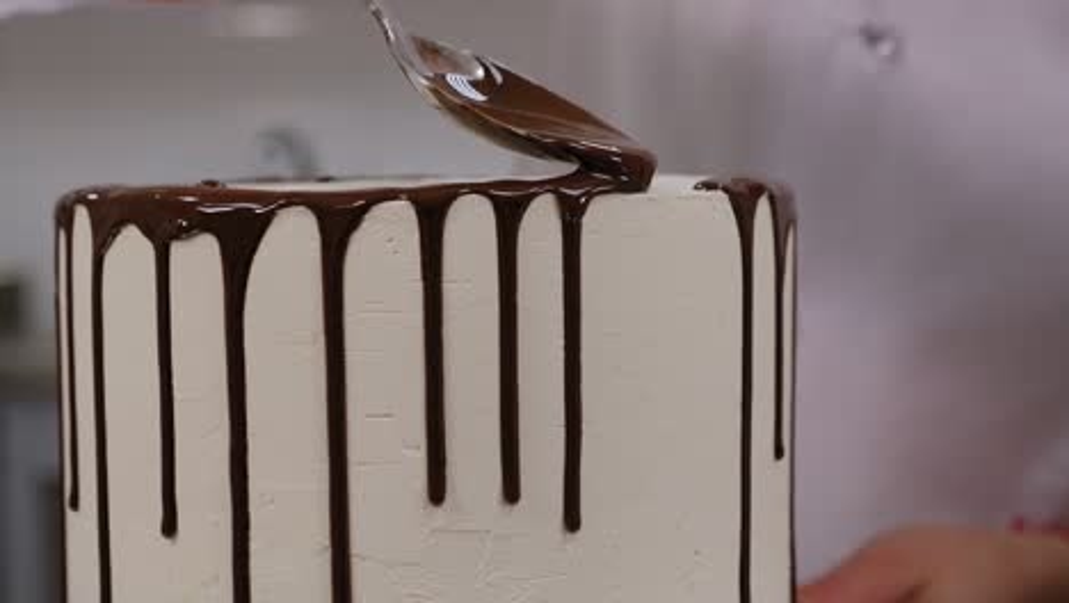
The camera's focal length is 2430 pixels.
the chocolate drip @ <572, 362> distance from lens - 0.538 meters
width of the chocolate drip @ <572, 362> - 0.004 meters
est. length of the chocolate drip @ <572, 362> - 0.072 meters
